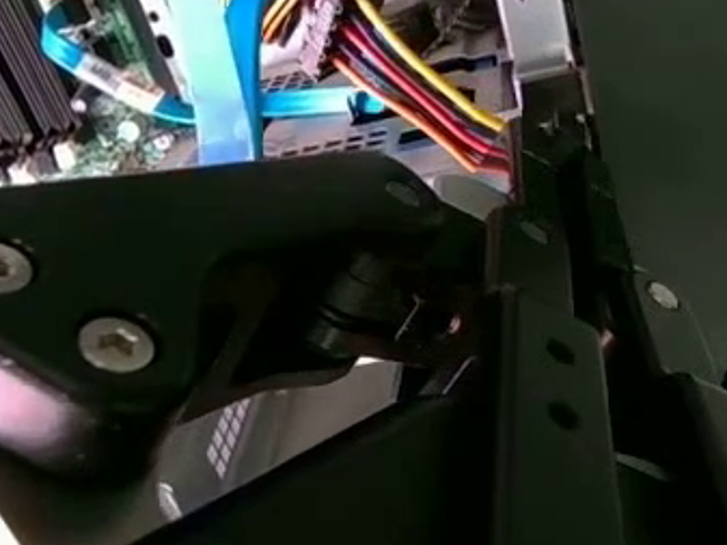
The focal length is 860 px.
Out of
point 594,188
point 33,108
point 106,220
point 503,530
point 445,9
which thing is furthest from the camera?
point 33,108

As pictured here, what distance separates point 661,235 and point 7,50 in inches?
10.05

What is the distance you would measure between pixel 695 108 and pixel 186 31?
0.303ft

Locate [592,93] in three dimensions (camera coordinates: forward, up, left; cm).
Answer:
(15.6, 3.4, -4.3)

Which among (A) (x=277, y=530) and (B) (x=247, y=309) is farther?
(B) (x=247, y=309)

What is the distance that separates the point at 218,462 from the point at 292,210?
189mm

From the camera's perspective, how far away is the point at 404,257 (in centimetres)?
11.3

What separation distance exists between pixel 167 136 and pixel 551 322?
0.271 meters

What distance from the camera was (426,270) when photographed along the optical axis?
0.116 m

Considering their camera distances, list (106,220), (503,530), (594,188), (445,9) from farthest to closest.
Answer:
(445,9) → (594,188) → (106,220) → (503,530)

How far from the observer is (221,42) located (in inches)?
5.05

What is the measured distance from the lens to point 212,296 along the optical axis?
3.57 inches

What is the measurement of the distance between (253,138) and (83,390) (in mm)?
70

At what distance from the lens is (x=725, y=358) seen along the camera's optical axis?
182mm

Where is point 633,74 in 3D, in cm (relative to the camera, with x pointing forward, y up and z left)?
(15.3, 3.7, -5.0)

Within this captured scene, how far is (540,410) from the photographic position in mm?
83

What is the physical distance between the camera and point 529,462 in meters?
0.076

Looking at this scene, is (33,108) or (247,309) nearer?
(247,309)

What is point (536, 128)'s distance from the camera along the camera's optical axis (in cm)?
15.5

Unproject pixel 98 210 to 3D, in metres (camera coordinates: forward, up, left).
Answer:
(0.089, 0.006, 0.026)

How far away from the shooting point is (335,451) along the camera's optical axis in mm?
79

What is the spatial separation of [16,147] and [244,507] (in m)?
0.304

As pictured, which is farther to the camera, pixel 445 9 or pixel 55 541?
pixel 445 9
